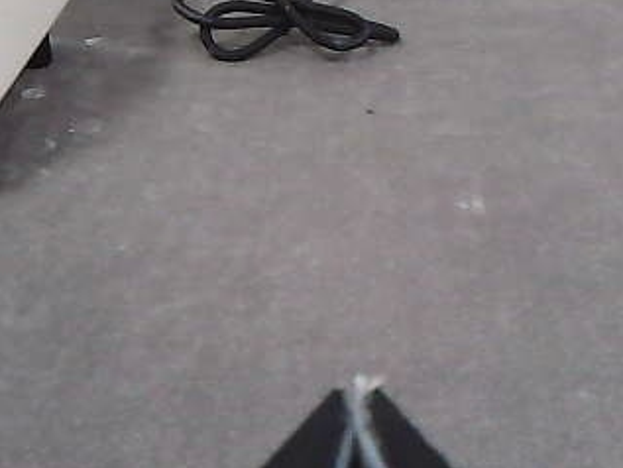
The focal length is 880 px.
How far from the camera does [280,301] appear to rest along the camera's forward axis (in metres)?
0.350

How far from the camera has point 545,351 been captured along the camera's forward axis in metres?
0.329

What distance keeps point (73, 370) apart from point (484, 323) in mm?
153

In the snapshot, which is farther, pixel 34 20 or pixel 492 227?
pixel 34 20

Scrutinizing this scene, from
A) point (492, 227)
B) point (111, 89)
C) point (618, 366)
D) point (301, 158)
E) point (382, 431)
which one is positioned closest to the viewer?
point (382, 431)

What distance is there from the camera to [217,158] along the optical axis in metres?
0.448

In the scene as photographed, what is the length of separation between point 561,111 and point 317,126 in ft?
0.477

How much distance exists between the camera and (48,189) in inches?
16.35

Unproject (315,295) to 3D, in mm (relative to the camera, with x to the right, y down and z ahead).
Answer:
(2, 25, 353)

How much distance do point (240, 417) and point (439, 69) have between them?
324mm

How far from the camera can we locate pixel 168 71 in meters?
0.536

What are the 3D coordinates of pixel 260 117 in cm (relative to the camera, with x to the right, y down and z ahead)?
(-2.8, -6.5, 49.0)

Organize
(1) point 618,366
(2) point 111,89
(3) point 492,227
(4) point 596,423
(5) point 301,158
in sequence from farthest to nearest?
1. (2) point 111,89
2. (5) point 301,158
3. (3) point 492,227
4. (1) point 618,366
5. (4) point 596,423

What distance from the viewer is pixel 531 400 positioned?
12.08 inches

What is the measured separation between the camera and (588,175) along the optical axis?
17.51 inches

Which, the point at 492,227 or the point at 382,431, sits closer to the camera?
the point at 382,431

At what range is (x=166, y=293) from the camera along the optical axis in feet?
1.153

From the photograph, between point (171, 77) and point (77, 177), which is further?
point (171, 77)

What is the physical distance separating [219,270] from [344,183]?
0.305 ft

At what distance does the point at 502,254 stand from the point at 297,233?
90mm

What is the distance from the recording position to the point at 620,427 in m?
0.297

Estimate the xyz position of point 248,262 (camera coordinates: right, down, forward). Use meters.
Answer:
(-0.026, 0.012, 0.372)

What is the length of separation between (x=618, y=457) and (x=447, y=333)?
78 millimetres
